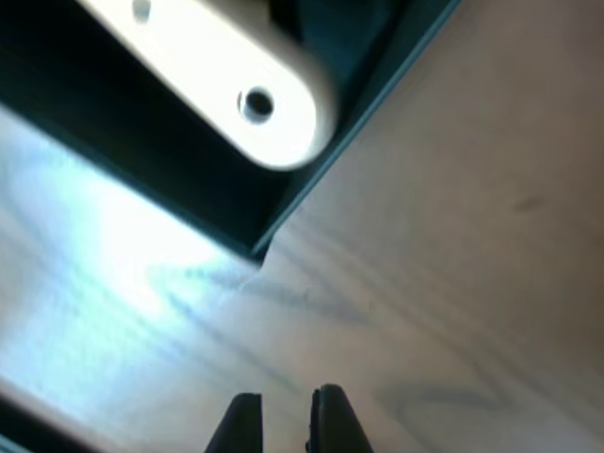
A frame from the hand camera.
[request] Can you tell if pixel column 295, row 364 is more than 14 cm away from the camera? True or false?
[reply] True
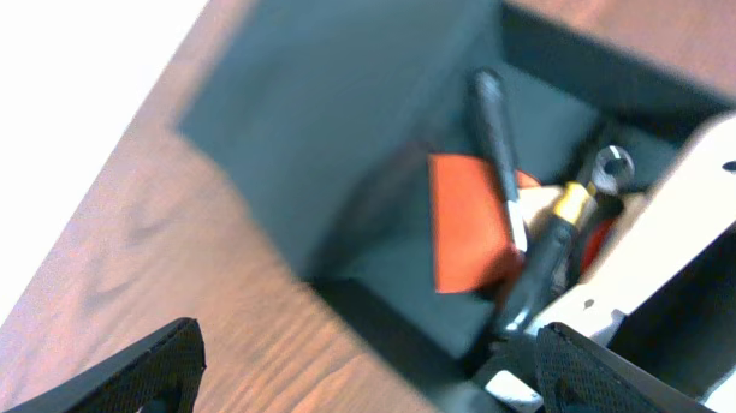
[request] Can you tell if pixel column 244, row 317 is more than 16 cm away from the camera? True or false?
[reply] True
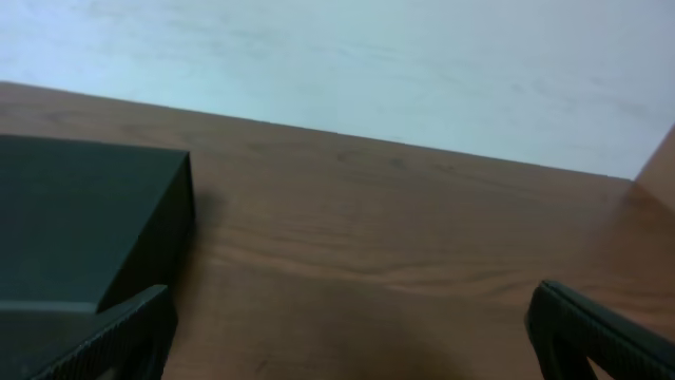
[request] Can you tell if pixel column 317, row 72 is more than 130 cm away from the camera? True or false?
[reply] False
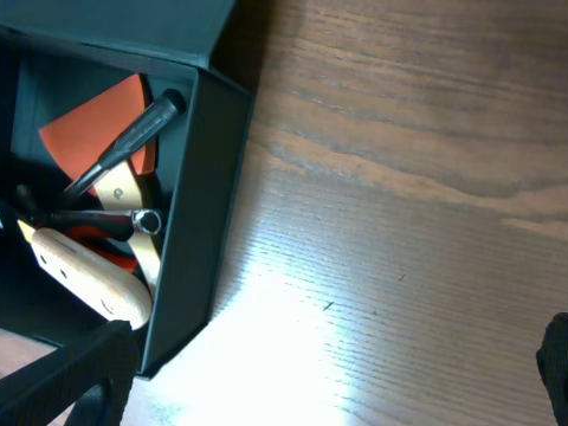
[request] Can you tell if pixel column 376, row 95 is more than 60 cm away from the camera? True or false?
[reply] False
